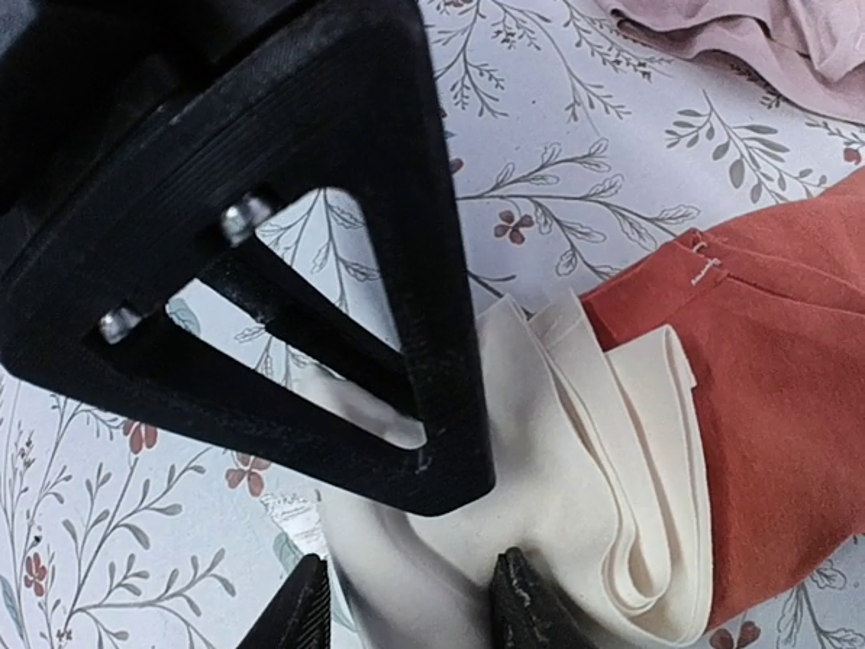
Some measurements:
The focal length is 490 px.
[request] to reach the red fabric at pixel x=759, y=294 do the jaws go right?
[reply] Yes.
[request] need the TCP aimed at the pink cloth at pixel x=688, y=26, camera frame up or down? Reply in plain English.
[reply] Looks like up.
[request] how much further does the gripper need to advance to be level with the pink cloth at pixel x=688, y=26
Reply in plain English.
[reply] Estimated 0.119m.
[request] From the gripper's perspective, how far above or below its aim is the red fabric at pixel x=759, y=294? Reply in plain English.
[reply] 0.052m up in the tool frame.
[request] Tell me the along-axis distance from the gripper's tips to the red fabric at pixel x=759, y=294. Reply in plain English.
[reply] 0.028m ahead.
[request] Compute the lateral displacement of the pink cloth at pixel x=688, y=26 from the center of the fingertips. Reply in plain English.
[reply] About 0.111m to the right.
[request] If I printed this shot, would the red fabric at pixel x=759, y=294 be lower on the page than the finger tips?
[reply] No.
